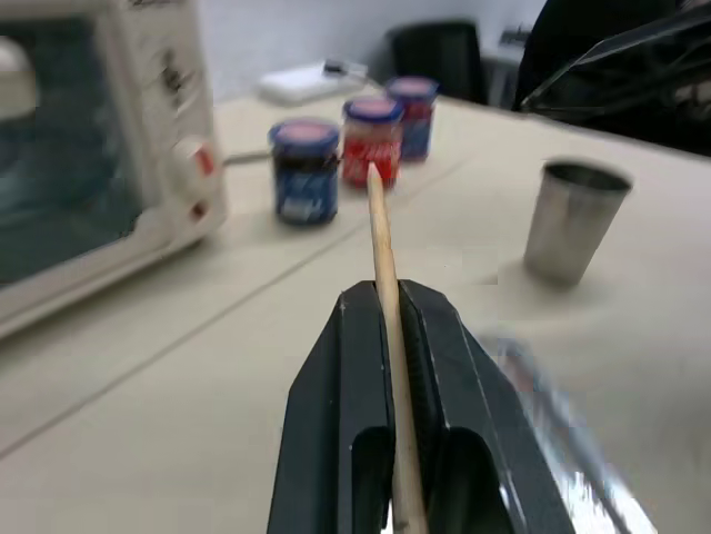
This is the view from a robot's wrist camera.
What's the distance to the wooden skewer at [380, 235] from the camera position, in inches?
About 4.3 inches.
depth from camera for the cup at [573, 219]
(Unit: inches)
About 12.3 inches.
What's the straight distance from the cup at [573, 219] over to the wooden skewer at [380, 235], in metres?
About 0.255 metres.
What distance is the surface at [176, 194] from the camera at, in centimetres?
About 28.4 centimetres.
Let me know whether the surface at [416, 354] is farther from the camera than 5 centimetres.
Yes.
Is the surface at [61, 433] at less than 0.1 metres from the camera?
No.
